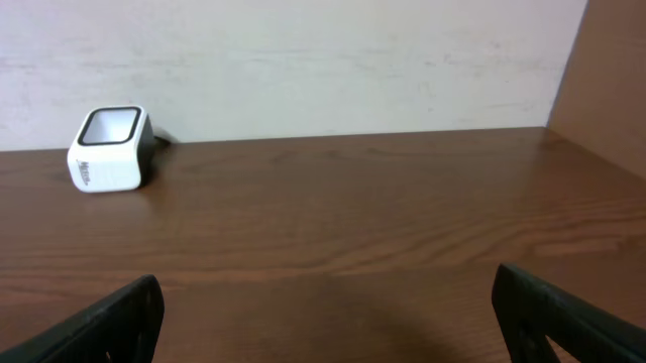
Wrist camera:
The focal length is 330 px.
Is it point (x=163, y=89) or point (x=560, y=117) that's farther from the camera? Point (x=560, y=117)
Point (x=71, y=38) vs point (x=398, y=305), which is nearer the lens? Point (x=398, y=305)
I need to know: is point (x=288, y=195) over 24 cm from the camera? Yes
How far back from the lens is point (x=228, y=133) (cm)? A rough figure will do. Roughly 60 cm
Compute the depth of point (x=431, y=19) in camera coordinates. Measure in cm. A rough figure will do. Roughly 54 cm
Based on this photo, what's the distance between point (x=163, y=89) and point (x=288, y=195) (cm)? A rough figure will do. Roughly 30 cm
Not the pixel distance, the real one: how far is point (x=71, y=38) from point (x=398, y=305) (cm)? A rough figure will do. Roughly 59 cm
